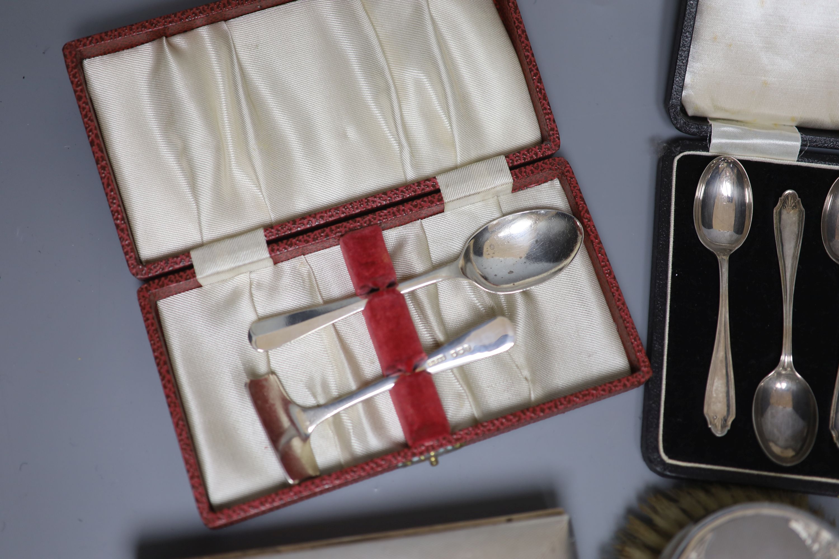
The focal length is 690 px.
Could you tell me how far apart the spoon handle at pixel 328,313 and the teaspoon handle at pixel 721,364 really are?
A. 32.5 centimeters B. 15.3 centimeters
B
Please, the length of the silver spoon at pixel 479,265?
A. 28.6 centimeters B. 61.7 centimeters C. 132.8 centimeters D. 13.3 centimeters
D
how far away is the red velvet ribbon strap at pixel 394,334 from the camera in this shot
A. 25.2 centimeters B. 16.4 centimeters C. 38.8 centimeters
A
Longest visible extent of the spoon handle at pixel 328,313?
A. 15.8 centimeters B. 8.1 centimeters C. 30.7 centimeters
B
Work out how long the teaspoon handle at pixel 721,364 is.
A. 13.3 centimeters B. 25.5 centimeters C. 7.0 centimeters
C
